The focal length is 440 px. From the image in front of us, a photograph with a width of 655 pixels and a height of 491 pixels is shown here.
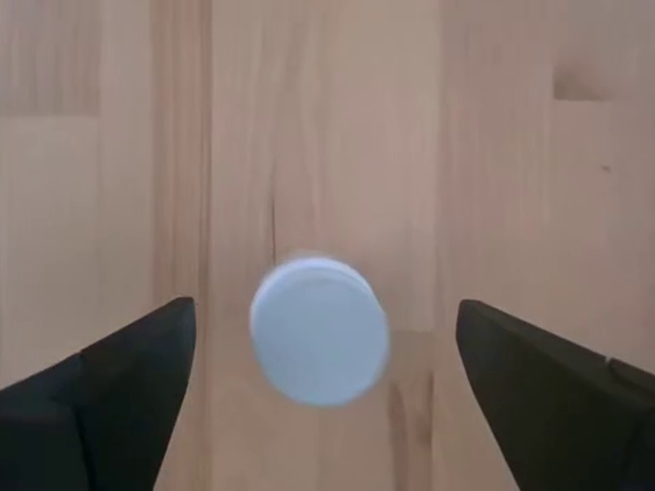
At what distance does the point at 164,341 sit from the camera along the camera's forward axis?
7.9 centimetres

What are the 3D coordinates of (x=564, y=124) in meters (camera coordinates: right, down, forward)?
(0.099, -0.051, 0.195)

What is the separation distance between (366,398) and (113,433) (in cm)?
14.5

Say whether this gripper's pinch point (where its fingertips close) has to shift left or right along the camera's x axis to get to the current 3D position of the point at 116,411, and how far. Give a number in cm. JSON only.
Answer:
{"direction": "left", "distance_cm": 3.1}

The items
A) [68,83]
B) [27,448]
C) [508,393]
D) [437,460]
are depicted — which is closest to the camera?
[27,448]

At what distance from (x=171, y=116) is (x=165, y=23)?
3.8 cm

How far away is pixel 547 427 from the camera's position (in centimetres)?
7.8

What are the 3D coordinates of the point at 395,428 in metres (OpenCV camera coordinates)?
(0.029, 0.079, 0.195)

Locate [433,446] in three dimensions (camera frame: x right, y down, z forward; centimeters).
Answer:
(4.5, 8.7, 19.6)

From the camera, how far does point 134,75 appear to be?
0.178 m

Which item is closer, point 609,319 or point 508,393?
point 508,393

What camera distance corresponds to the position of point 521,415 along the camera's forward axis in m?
0.084

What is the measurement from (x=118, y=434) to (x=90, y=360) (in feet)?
0.040

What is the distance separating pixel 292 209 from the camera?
187mm

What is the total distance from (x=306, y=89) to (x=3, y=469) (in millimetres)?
170

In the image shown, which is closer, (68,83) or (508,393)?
(508,393)

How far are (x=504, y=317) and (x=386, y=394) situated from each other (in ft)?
0.372

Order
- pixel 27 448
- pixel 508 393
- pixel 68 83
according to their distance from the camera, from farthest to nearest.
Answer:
pixel 68 83 → pixel 508 393 → pixel 27 448

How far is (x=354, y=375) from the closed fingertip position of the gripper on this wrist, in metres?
0.021

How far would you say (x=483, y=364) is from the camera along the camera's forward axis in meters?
0.095

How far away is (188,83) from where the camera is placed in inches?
7.09

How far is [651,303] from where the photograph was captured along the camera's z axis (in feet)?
0.663

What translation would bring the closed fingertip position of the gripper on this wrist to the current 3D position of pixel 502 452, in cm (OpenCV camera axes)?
(3.5, 2.2, -1.9)

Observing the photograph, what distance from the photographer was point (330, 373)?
120 millimetres

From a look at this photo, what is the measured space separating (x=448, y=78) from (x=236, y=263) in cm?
11.8

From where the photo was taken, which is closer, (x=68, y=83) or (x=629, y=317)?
(x=68, y=83)

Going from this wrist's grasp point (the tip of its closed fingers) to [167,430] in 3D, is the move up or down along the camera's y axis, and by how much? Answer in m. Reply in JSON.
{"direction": "down", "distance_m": 0.017}
